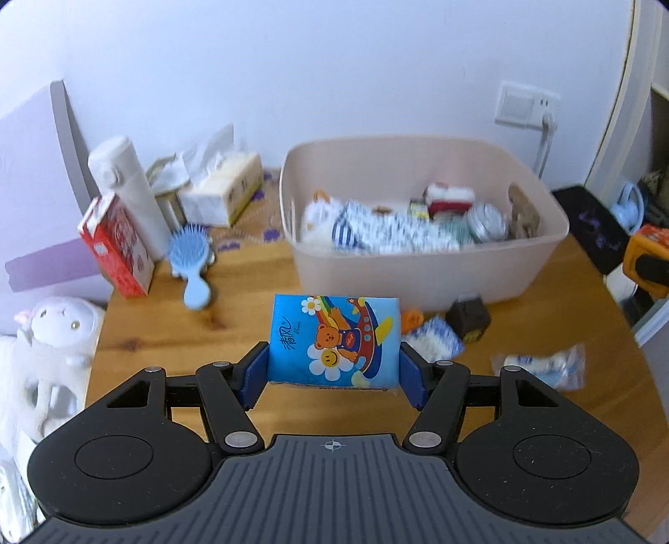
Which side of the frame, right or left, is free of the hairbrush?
right

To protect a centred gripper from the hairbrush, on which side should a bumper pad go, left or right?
left

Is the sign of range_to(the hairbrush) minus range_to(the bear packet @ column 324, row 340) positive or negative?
positive

